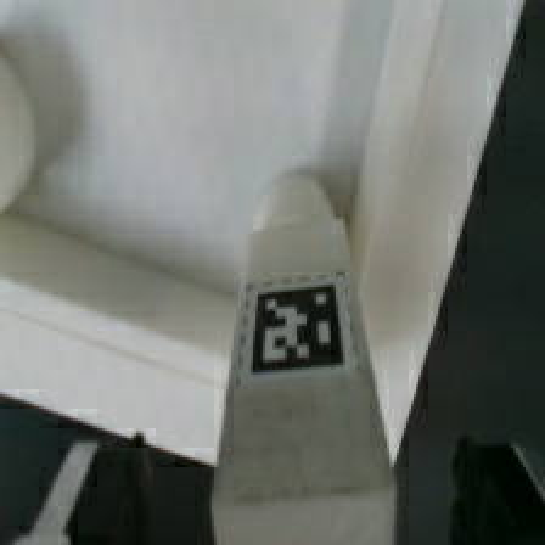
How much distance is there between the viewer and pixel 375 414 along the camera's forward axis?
0.237 feet

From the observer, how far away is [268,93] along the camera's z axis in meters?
0.136

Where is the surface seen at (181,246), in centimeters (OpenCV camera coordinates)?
(-3.7, -0.5, 14.9)

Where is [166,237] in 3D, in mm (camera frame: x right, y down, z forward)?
(-42, -7, 149)

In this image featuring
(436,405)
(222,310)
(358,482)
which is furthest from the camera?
(436,405)

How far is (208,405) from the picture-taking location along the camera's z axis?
138mm

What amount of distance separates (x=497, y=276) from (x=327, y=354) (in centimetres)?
10.5

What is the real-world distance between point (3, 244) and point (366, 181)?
0.421ft

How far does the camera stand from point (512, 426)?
0.564 ft

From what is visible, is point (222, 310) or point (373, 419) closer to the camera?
point (373, 419)

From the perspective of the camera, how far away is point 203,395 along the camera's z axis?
137 millimetres

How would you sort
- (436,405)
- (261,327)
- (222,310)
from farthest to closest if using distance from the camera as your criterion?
(436,405), (222,310), (261,327)

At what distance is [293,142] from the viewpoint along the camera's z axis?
14.0 cm

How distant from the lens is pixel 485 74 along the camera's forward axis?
0.353 ft

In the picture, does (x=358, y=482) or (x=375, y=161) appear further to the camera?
(x=375, y=161)

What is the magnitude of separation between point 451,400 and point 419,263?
0.214 feet

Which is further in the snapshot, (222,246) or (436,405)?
(436,405)

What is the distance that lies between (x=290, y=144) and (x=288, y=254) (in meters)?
0.037

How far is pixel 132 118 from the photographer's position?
13.8cm

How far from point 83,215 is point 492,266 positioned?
0.159 m

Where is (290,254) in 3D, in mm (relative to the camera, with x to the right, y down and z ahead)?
(4, -2, 110)

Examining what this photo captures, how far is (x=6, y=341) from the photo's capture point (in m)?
0.134

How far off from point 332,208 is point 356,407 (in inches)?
2.93
